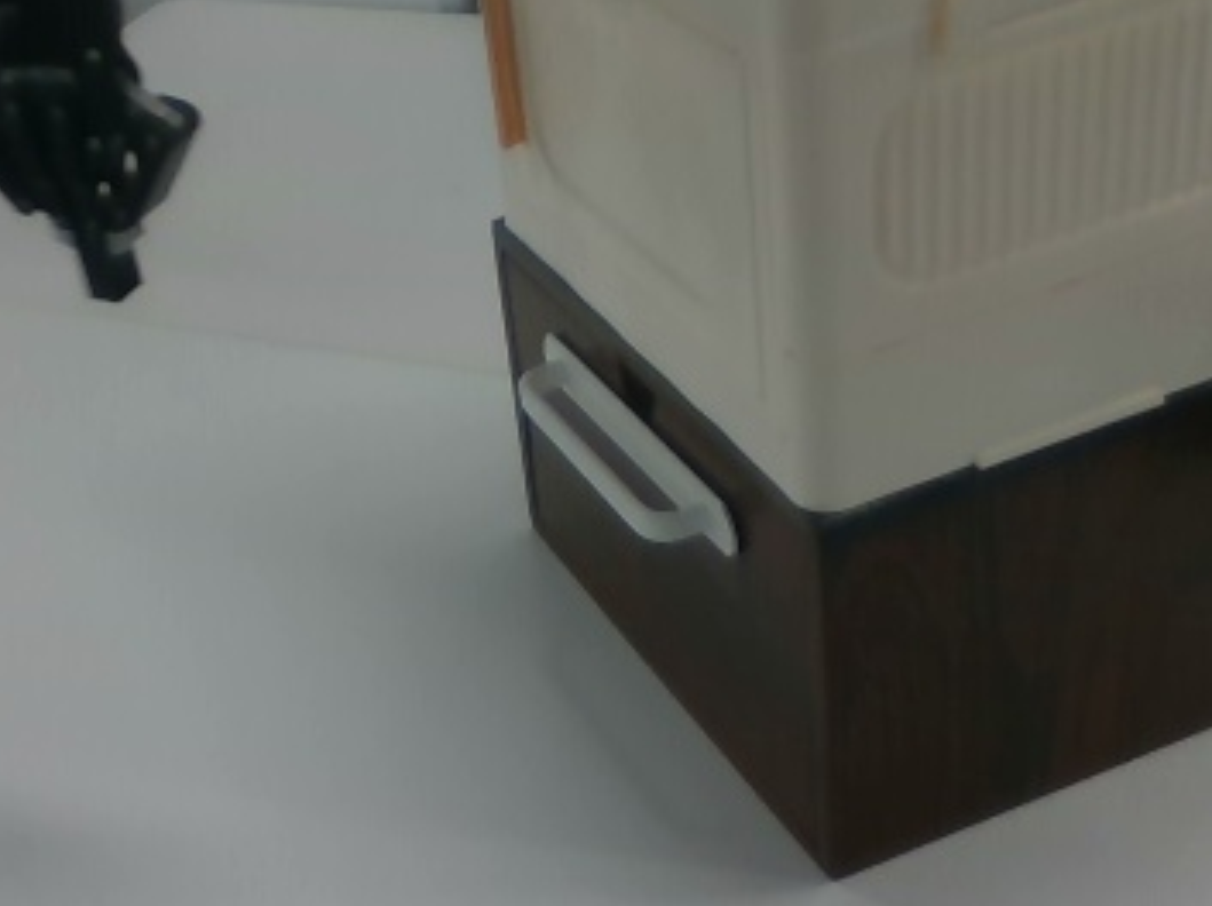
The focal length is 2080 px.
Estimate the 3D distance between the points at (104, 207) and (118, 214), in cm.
0.8
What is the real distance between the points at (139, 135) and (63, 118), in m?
0.03
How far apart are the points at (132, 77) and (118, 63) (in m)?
0.009
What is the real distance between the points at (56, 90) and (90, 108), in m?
0.02
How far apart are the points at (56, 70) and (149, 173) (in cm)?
5.8
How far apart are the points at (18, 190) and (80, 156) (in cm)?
5.2
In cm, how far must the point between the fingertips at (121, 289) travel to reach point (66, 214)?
4.8
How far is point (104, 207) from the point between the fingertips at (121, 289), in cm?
5.4
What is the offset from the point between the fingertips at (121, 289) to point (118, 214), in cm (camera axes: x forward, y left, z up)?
-4.6, -0.5, 2.9
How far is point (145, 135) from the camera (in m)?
0.88
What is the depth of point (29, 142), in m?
0.91
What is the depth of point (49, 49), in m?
0.86
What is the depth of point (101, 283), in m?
0.95
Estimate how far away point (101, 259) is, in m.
0.94
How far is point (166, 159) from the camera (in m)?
0.89
